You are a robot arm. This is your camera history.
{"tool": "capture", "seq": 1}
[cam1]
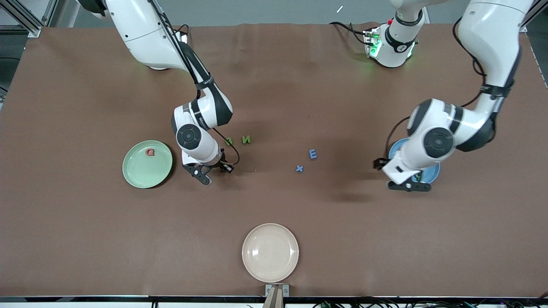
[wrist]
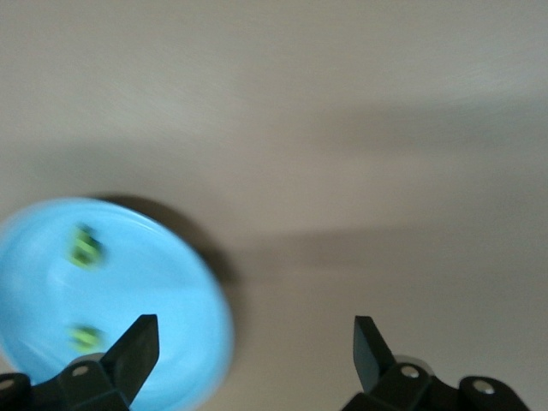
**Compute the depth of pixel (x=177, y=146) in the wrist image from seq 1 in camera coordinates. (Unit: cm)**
24.3cm

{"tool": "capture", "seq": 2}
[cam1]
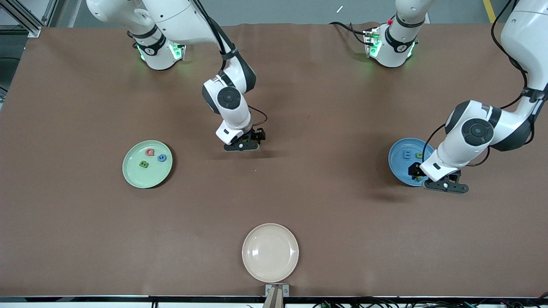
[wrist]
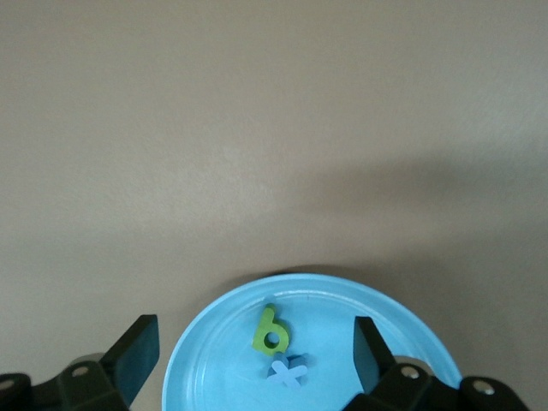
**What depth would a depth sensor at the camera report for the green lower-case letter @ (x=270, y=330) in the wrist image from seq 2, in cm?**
22.6cm

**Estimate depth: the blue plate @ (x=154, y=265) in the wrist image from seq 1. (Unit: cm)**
26.6cm

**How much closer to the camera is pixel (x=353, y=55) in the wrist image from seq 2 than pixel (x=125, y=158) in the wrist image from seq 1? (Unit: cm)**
3.4cm

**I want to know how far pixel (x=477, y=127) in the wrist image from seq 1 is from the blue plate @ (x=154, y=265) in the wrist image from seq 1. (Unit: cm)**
25.8cm

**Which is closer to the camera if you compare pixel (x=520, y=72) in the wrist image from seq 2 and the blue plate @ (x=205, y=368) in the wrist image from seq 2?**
pixel (x=520, y=72) in the wrist image from seq 2

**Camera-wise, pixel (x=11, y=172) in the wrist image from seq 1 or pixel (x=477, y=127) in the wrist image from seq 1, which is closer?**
pixel (x=477, y=127) in the wrist image from seq 1

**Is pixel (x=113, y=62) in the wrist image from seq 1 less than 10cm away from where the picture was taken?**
no

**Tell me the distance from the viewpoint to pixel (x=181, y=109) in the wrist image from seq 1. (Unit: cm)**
23.6cm

